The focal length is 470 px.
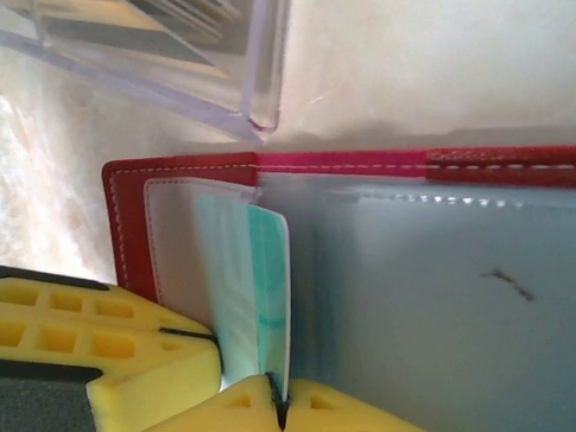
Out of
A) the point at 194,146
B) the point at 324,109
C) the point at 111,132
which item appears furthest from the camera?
the point at 111,132

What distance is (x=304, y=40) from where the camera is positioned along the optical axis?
91 mm

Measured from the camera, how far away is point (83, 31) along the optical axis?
152 mm

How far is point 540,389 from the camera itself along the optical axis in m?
0.072

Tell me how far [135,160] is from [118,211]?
18mm

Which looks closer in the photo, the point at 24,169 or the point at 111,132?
the point at 111,132

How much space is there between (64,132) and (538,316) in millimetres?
177

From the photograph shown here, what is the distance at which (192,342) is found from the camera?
116 millimetres

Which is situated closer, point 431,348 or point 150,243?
point 431,348

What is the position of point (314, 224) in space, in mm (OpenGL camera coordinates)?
(5, -2, -98)

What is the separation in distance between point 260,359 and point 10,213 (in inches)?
8.97

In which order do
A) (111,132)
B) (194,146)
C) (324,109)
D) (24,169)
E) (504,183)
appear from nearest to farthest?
(504,183) < (324,109) < (194,146) < (111,132) < (24,169)

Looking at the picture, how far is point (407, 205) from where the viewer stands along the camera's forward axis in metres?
0.082

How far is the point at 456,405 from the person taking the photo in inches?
3.26

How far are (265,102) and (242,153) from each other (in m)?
0.013

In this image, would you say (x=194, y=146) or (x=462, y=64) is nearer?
(x=462, y=64)

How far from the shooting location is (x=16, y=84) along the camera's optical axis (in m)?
0.213

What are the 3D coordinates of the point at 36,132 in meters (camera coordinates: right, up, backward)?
(-0.113, 0.038, -0.207)

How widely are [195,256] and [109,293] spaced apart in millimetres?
30

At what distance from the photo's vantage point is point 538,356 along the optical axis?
2.80 inches

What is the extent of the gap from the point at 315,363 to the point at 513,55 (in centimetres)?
7.3

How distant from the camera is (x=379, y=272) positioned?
89 millimetres

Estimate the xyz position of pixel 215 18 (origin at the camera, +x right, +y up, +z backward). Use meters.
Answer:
(-0.014, 0.038, -0.090)
